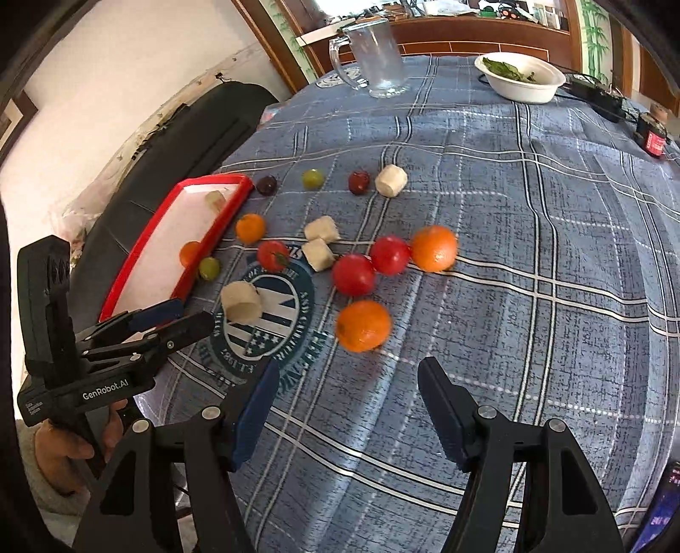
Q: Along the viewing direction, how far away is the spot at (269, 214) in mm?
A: 297
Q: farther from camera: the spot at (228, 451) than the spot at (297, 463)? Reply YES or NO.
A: NO
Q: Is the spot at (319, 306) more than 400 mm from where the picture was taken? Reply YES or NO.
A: NO
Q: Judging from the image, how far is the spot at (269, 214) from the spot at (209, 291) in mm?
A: 116
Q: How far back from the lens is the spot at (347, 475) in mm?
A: 141
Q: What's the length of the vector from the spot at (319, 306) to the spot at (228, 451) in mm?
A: 157
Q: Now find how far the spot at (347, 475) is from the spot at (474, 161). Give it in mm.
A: 300
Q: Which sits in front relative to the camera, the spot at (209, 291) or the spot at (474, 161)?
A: spot at (474, 161)
